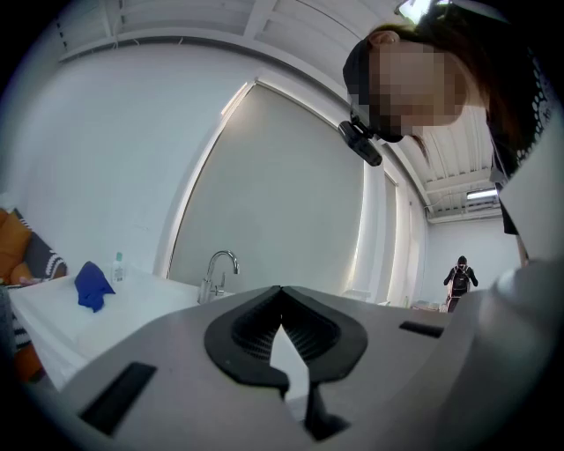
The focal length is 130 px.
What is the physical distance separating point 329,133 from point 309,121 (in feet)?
0.835

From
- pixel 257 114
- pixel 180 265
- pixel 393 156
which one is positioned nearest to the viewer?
pixel 180 265

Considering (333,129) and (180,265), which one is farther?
(333,129)

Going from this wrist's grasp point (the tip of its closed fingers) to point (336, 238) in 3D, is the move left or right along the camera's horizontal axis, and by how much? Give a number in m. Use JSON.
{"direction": "right", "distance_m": 0.488}

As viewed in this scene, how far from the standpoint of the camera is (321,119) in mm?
1182

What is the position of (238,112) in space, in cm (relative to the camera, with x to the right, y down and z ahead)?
(-32.6, -87.5, 82.8)

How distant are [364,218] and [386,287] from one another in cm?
122.9

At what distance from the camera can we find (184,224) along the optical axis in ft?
2.157

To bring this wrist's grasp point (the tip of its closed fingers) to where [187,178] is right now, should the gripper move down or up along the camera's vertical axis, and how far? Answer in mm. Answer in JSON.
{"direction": "up", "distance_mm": 297}

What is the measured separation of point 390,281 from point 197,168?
2.701 m

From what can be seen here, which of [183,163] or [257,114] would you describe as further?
[257,114]

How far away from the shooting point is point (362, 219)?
4.394 feet

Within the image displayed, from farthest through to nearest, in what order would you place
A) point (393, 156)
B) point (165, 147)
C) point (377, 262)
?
point (393, 156) > point (377, 262) > point (165, 147)

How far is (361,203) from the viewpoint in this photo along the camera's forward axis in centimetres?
135.2

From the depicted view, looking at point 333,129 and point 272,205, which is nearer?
point 272,205

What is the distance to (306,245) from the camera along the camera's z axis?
38.92 inches

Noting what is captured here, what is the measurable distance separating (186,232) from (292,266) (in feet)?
2.335

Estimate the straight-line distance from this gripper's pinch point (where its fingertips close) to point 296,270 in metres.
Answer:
0.886

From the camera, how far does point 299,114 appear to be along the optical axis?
1.060 m

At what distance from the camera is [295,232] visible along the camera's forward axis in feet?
3.131

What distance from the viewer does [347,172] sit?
4.182ft

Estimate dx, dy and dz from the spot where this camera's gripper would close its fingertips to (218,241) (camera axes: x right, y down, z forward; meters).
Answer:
(-0.365, 0.044, 0.622)

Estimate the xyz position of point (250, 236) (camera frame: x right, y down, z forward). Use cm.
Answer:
(-18.5, 7.1, 81.5)

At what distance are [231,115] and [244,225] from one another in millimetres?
839

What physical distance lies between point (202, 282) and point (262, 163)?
800mm

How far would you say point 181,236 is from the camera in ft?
2.116

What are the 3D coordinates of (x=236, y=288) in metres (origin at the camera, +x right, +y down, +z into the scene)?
(-0.268, 0.389, 0.752)
